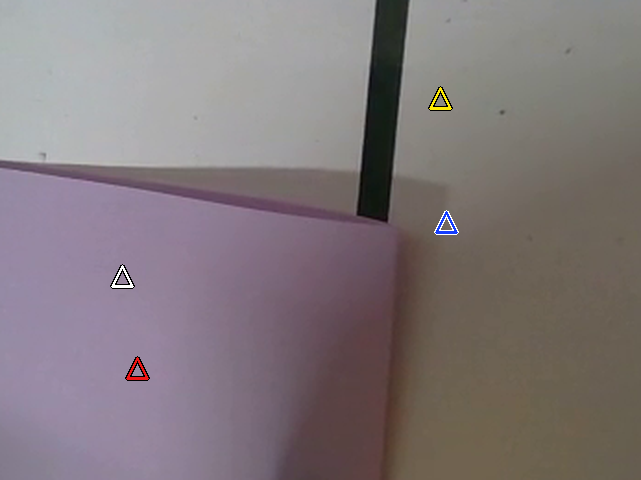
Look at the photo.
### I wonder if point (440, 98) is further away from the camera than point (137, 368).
No

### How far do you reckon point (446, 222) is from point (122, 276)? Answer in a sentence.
They're about 0.046 m apart.

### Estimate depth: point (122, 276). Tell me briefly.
Depth: 0.101 m.

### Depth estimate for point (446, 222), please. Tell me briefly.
Somewhere near 0.081 m.

